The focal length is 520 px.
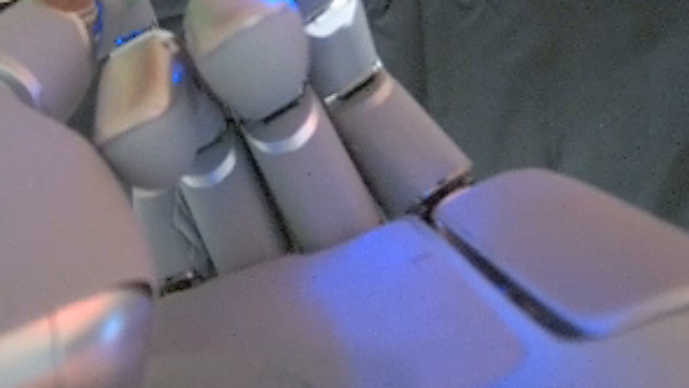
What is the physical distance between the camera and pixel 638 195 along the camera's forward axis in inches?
22.49

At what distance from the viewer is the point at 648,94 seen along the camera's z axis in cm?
56.3

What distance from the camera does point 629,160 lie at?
0.57m

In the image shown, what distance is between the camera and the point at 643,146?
1.863ft

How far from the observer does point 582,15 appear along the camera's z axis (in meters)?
0.55

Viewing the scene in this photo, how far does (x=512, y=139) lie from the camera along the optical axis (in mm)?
549

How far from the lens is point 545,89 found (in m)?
0.55

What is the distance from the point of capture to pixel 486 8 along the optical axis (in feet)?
1.75

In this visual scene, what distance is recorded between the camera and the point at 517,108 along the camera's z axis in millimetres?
547
